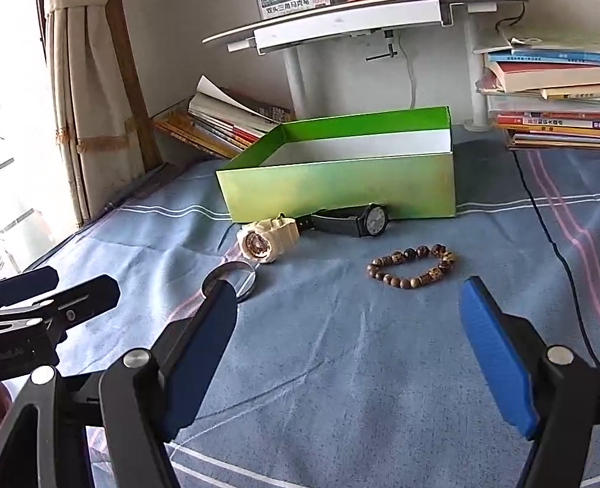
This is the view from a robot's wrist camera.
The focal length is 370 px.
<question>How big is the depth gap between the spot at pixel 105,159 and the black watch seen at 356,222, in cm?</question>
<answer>approximately 23.8 cm</answer>
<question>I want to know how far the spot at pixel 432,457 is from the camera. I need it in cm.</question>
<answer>approximately 16.6 cm</answer>
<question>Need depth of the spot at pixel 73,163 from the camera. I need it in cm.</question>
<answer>approximately 54.4 cm</answer>
